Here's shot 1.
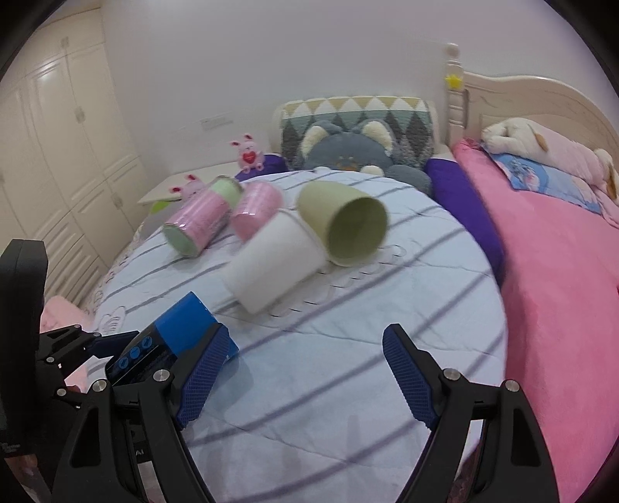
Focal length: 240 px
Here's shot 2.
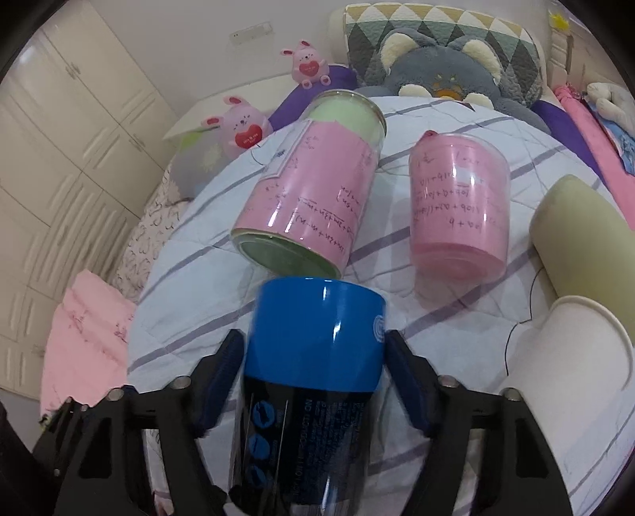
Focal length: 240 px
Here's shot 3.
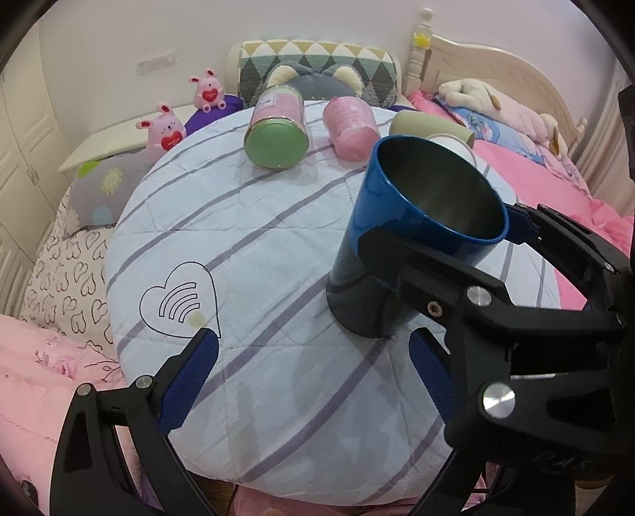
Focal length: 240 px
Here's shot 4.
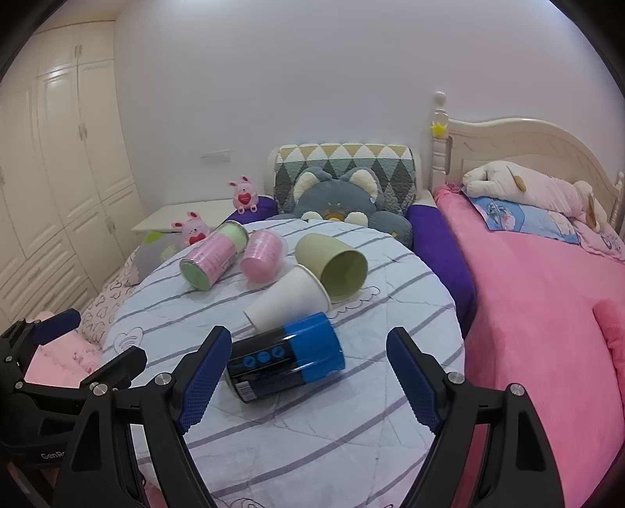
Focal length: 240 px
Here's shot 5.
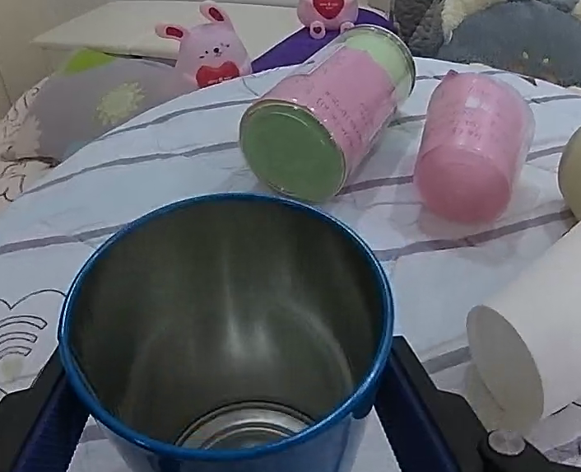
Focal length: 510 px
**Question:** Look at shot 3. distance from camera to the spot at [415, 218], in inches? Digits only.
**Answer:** 2.8

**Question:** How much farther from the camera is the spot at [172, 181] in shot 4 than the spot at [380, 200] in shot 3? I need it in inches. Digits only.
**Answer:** 56.2

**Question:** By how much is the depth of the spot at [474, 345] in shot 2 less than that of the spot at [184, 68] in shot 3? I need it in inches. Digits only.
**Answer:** 27.0

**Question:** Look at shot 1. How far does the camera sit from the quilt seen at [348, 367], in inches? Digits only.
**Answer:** 6.7

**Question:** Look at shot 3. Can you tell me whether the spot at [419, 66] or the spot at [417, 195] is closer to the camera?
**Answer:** spot at [417, 195]

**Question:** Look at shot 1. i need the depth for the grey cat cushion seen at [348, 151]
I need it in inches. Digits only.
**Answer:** 31.0

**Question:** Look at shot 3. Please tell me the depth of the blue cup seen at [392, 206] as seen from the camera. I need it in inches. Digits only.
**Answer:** 3.0

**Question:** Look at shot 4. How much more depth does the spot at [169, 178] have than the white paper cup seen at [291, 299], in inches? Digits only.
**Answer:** 48.5

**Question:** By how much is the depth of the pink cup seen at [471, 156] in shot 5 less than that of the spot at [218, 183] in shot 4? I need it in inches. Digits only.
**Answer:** 47.0

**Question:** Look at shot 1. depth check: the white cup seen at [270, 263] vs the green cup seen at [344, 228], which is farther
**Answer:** green cup

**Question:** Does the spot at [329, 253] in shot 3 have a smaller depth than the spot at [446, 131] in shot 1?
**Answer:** yes

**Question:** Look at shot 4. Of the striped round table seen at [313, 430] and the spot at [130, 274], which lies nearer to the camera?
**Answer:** striped round table seen at [313, 430]

